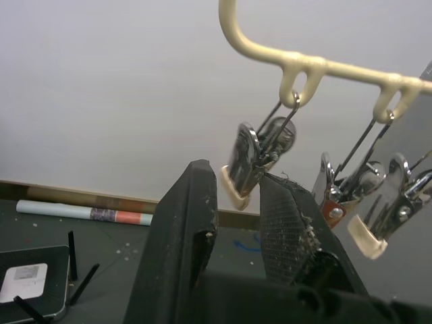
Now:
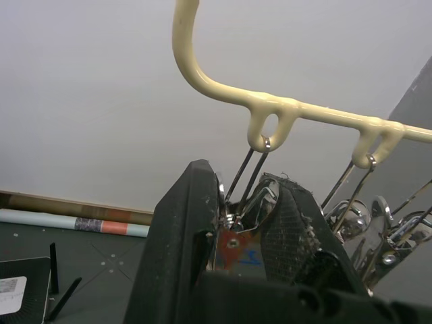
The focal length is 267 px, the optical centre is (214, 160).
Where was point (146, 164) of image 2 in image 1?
[158, 154]
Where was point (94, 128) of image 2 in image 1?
[106, 119]
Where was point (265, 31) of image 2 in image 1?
[274, 16]
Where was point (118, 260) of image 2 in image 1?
[132, 249]
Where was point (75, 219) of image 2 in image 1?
[90, 209]
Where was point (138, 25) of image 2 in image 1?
[148, 14]
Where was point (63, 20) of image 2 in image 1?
[75, 12]
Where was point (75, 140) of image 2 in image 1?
[89, 131]
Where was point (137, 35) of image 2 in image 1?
[147, 25]
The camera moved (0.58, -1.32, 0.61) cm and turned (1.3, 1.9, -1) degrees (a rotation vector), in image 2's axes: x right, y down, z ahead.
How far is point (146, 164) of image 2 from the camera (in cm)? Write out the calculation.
Same point in image 1: (158, 154)
Lens distortion: small
With the camera's turn undone = (158, 154) rotated by (-1.3, -1.9, 1) degrees = (149, 159)
Shift in y = 159 - 164 = -5 px, too small to triangulate
Depth ≈ 73.2 cm
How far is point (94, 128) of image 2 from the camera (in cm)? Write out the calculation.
Same point in image 1: (106, 119)
Lens distortion: small
With the camera's turn undone = (106, 119) rotated by (-1.3, -1.9, 1) degrees = (97, 123)
Shift in y = 123 - 128 = -5 px, too small to triangulate
Depth ≈ 65.7 cm
